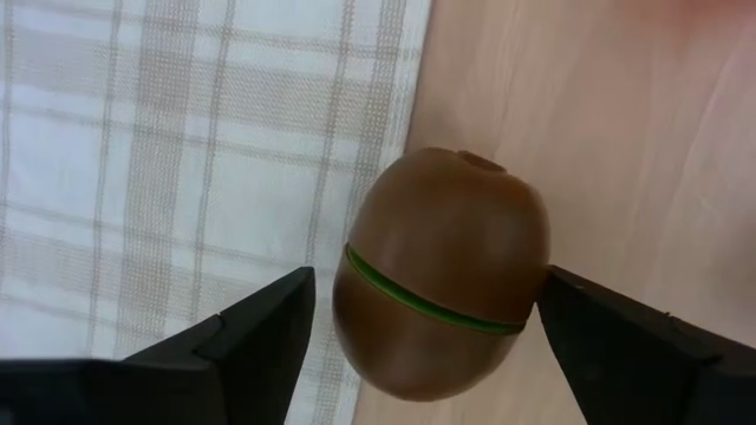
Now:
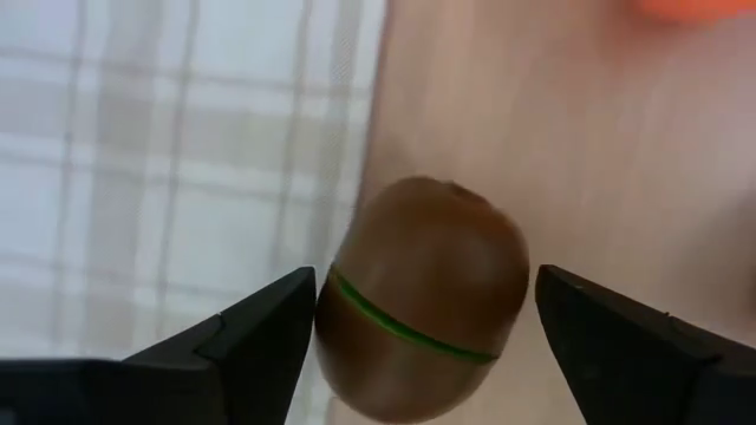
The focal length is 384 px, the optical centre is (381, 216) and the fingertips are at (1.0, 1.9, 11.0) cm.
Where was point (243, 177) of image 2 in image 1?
[283, 140]
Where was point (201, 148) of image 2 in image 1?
[241, 108]
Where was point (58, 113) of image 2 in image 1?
[98, 69]
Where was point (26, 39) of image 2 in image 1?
out of view
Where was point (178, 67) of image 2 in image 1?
[221, 24]
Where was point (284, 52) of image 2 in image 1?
[330, 11]
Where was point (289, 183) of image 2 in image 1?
[330, 148]
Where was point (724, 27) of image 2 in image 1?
out of view
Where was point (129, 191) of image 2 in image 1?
[168, 151]
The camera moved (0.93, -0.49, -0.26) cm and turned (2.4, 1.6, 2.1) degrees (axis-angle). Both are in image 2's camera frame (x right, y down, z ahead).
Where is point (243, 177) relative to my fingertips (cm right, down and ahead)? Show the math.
In image 1: (283, 140)
Lens distortion: small
Without the rotation = (283, 140) rotated by (-2.4, -1.6, -2.1) degrees = (270, 160)
Shift in x = 270 - 243 = 27 px
Pixels from centre = 270 - 381 = -111 px
Depth = (focal length * move right - pixels from centre * move ahead) / shift = (384 * 0.93 - (-111) * (-0.26)) / 27 = (357.12 - 28.86) / 27 = 328.26 / 27 = 12.2 cm
Right of the camera = (x - centre x) * depth / focal length = (243 - 381) * 12.2 / 384 = -4.4 cm
Down from the camera = (y - centre y) * depth / focal length = (177 - 216) * 12.2 / 384 = -1.2 cm
From the fingertips = (right, down, depth) - fingertips = (-4.4, -1.2, 12.2) - (1.0, 1.9, 11.0) = (-5.4, -3.1, 1.2) cm
Would closing now pinch that exact spot? no
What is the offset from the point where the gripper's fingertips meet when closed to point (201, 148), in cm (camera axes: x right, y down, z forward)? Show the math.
In image 1: (241, 108)
Lens distortion: small
Without the rotation = (241, 108) rotated by (-2.4, -1.6, -2.1) degrees = (227, 129)
Shift in x = 227 - 201 = 26 px
Pixels from centre = 227 - 381 = -154 px
Depth = (focal length * move right - pixels from centre * move ahead) / shift = (384 * 0.93 - (-154) * (-0.26)) / 26 = (357.12 - 40.04) / 26 = 317.08 / 26 = 12.2 cm
Right of the camera = (x - centre x) * depth / focal length = (201 - 381) * 12.2 / 384 = -5.7 cm
Down from the camera = (y - centre y) * depth / focal length = (148 - 216) * 12.2 / 384 = -2.2 cm
From the fingertips = (right, down, depth) - fingertips = (-5.7, -2.2, 12.2) - (1.0, 1.9, 11.0) = (-6.7, -4.1, 1.2) cm
Would closing now pinch that exact spot? no
